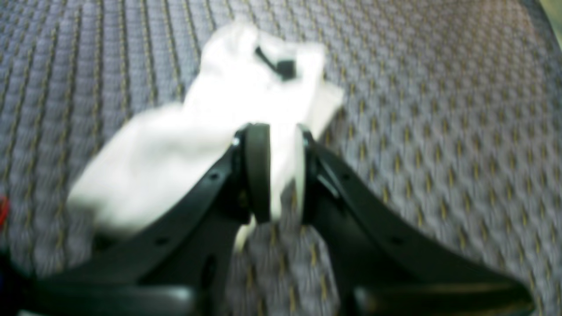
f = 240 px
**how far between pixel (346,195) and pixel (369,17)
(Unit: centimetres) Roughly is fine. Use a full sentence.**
Pixel (346,195) and pixel (369,17) sit about 36 cm from each other.

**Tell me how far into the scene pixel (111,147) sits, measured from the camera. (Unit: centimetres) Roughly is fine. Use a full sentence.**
Looking through the camera, pixel (111,147) is about 22 cm away.

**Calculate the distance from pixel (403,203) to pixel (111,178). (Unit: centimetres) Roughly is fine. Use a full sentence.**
Between pixel (403,203) and pixel (111,178), the distance is 27 cm.

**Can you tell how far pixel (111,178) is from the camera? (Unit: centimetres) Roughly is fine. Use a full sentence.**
The distance between the lens and pixel (111,178) is 21 cm.

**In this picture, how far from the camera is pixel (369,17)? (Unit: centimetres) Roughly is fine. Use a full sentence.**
As far as I can tell, pixel (369,17) is 35 cm from the camera.

